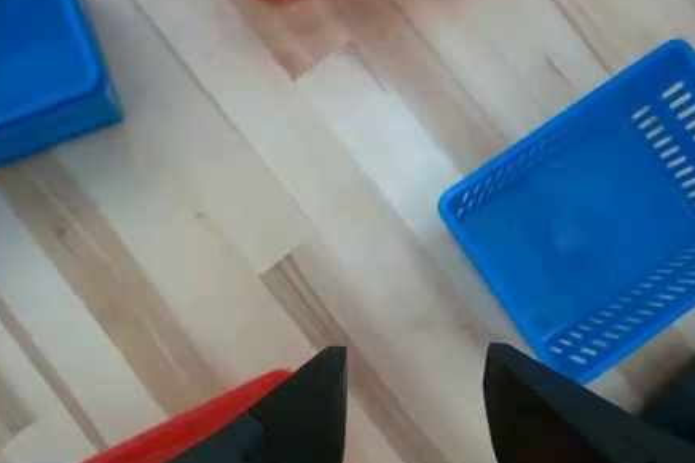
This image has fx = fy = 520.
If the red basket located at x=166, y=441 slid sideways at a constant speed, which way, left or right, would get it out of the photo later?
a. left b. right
b.
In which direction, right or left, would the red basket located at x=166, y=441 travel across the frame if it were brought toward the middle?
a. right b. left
a.
